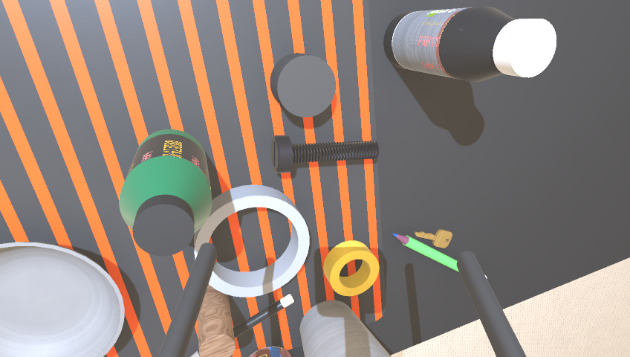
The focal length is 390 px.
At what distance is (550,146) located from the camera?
418 mm

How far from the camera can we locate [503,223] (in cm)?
43.6

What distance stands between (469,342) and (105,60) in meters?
1.87

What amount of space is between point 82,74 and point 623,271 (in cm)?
237.4

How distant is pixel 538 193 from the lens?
1.432 ft

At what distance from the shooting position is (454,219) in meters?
0.41

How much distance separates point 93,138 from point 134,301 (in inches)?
5.71

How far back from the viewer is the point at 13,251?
0.28 m

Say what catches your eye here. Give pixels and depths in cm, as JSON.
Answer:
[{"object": "cylinder", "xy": [303, 84], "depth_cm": 28.7}, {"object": "bolt", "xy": [318, 152], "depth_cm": 31.8}, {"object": "pen", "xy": [259, 317], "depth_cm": 37.3}, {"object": "bottle", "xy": [166, 192], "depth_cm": 21.3}]

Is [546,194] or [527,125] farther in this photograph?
[546,194]

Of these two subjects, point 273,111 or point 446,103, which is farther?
point 446,103

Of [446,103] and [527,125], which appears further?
[527,125]

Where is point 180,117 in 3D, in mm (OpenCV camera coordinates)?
(-102, -46, 297)

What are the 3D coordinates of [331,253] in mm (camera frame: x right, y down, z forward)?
(16, 72, 376)

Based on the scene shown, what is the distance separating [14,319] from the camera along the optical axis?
0.31 metres

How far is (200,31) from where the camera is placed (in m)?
0.28

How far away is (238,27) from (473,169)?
0.864 feet

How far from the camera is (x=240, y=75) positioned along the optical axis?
0.982 feet
